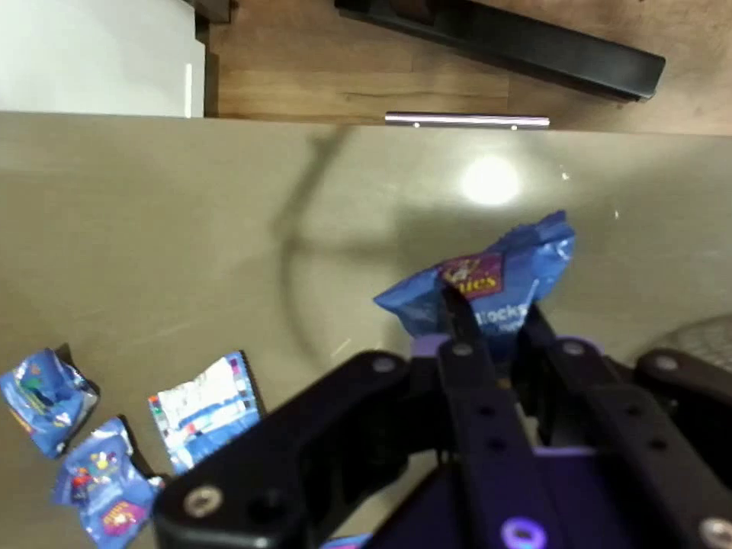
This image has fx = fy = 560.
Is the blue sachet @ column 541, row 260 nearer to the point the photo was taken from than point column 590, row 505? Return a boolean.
False
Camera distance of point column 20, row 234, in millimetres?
385 mm
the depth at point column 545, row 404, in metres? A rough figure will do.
0.13 m
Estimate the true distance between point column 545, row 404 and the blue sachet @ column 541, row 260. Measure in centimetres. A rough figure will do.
4 cm
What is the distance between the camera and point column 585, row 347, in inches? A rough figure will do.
5 in
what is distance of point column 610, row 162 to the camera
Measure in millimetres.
298 mm
